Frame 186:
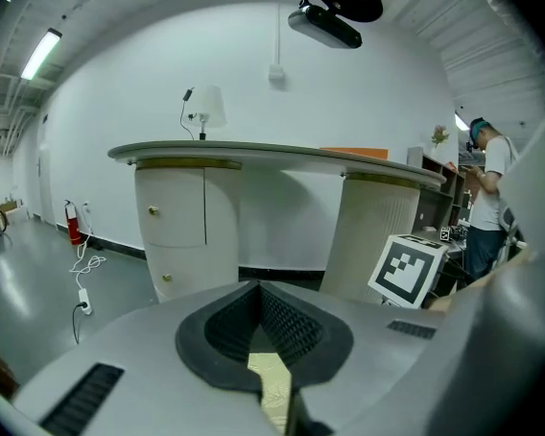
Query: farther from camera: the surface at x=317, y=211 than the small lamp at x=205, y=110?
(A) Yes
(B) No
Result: A
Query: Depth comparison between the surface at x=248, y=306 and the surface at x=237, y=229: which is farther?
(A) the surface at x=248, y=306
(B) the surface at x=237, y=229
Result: B
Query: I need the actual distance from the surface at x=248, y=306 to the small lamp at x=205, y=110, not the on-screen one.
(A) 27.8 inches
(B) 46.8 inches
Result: A
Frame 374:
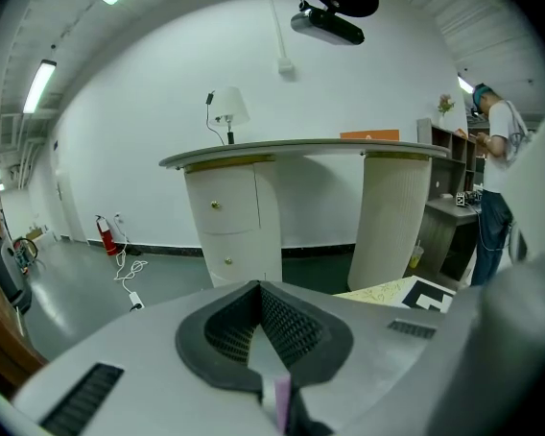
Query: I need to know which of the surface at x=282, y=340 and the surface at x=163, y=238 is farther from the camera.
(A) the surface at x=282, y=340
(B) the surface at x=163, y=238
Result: B
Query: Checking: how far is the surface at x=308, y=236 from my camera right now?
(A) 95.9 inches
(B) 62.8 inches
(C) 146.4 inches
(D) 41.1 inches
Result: D
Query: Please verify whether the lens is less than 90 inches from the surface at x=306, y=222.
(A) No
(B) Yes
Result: B
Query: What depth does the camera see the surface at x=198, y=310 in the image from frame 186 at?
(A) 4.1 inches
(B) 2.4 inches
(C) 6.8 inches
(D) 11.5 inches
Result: B
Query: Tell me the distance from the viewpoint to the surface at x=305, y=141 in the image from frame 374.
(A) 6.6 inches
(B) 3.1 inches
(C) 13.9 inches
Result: C
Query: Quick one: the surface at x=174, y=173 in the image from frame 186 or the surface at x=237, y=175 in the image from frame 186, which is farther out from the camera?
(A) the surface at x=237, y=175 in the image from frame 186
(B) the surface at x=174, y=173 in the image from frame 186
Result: A
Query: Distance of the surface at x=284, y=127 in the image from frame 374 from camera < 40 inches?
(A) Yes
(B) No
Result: A
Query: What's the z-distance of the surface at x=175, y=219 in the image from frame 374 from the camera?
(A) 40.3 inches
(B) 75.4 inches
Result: A
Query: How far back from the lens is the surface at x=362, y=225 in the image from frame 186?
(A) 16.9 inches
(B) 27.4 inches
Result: A
